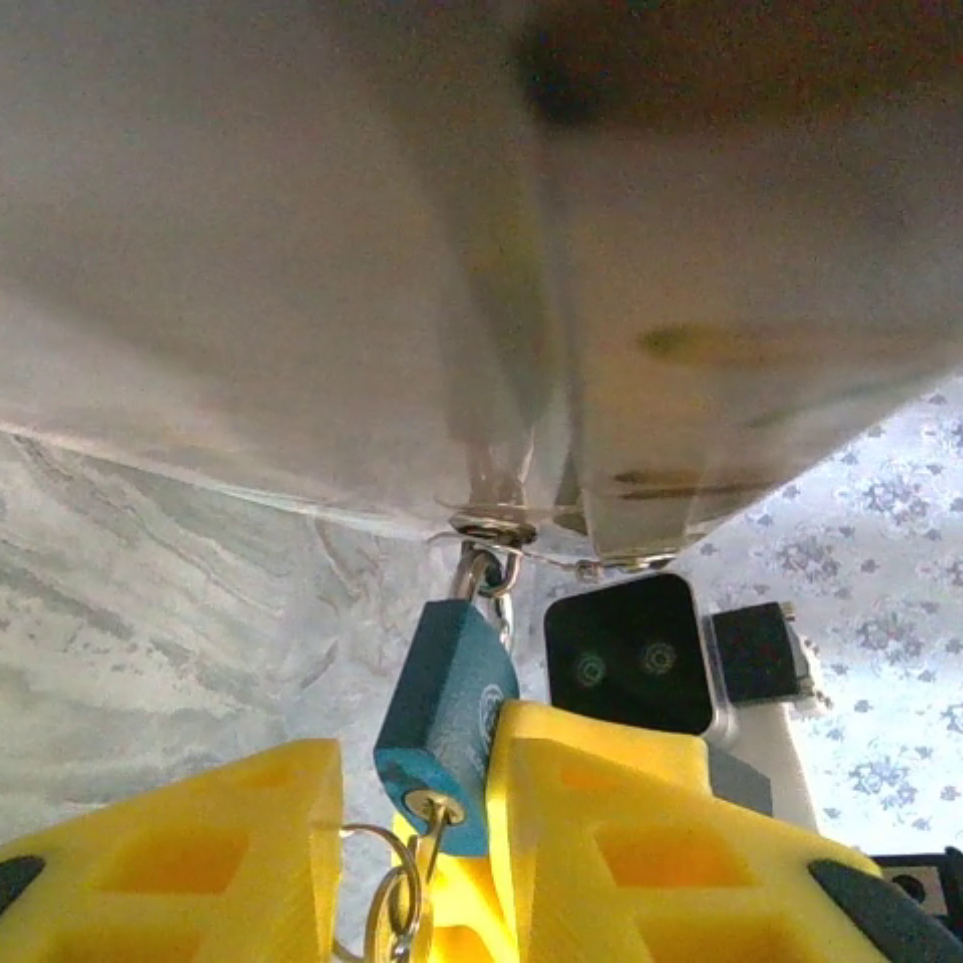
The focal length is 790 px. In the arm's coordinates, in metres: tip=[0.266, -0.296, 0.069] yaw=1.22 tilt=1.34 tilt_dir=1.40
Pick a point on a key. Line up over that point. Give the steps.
Key: at (426, 857)
Spot straight below the gripper: (417, 777)
Offset right in the picture: about 0.003 m
Offset up in the picture: about -0.014 m
Picture right, in the arm's axes = (cos(yaw), sin(yaw)) = (cos(1.22), sin(1.22)) = (0.344, 0.939)
Picture up, in the arm's axes = (-sin(yaw), cos(yaw)) = (-0.939, 0.344)
Move = offset right * picture right + offset up * picture up = 0.003 * (0.344, 0.939) + (-0.014) * (-0.939, 0.344) = (0.014, -0.002) m
Target = tip + move = (0.266, -0.296) + (0.014, -0.002) = (0.280, -0.298) m
Length of the move = sqrt(0.014^2 + (-0.002)^2) = 0.014 m
Lined up before moving (within 0.02 m)? 0.014 < 0.02, so yes
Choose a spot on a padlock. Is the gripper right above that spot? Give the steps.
Padlock: at (444, 703)
Spot straight below the gripper: (417, 777)
Offset right in the picture: about 0.007 m
Offset up in the picture: about 0.006 m
Picture right, in the arm's axes = (cos(yaw), sin(yaw)) = (cos(1.22), sin(1.22)) = (0.344, 0.939)
Picture up, in the arm's axes = (-sin(yaw), cos(yaw)) = (-0.939, 0.344)
Move = offset right * picture right + offset up * picture up = 0.007 * (0.344, 0.939) + 0.006 * (-0.939, 0.344) = (-0.003, 0.009) m
Target = tip + move = (0.266, -0.296) + (-0.003, 0.009) = (0.263, -0.287) m
Length of the move = sqrt((-0.003)^2 + 0.009^2) = 0.009 m
Lined up (within 0.02 m)? 0.009 < 0.02, so yes
